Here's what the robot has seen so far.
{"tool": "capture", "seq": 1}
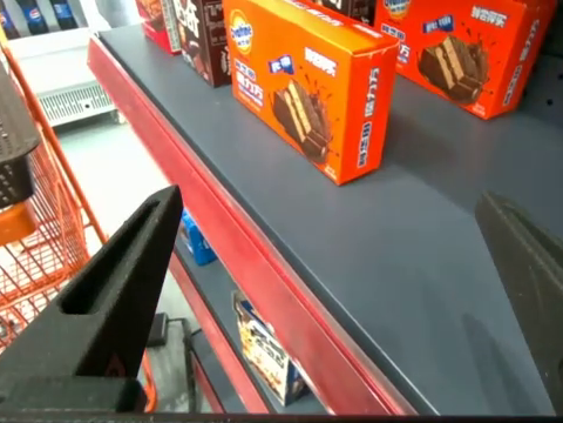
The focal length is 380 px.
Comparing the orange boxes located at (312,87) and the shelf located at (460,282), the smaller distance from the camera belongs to the shelf.
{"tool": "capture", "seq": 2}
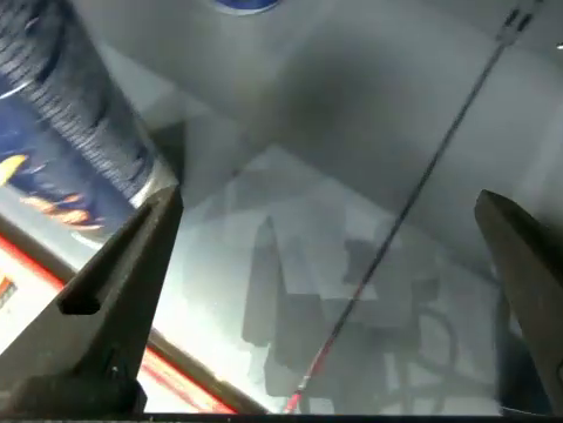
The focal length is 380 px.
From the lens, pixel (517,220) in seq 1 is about 103 millimetres away.
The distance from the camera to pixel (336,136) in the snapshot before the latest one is 296 millimetres.
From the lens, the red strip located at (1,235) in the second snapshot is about 249 millimetres away.
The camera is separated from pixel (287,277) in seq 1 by 262 millimetres.
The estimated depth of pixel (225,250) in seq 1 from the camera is 336 millimetres.
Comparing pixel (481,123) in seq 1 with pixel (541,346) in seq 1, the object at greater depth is pixel (481,123) in seq 1.
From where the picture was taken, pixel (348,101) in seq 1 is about 273 millimetres away.
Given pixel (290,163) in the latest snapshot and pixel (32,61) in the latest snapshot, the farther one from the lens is pixel (290,163) in the latest snapshot.
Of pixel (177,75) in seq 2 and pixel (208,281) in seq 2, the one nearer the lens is pixel (208,281) in seq 2.
